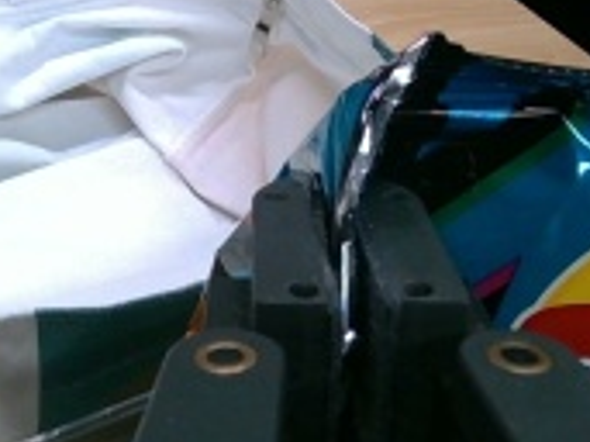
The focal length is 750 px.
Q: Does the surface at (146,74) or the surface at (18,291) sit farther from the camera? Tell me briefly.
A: The more distant is the surface at (146,74).
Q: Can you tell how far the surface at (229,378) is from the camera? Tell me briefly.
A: It's roughly 2.7 inches from the lens.
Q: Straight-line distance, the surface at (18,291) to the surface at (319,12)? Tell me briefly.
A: Roughly 6.7 inches.
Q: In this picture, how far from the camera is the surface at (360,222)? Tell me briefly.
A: About 3.9 inches from the camera.
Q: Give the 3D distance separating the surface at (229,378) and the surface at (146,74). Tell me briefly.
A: I'd say 12.1 inches.
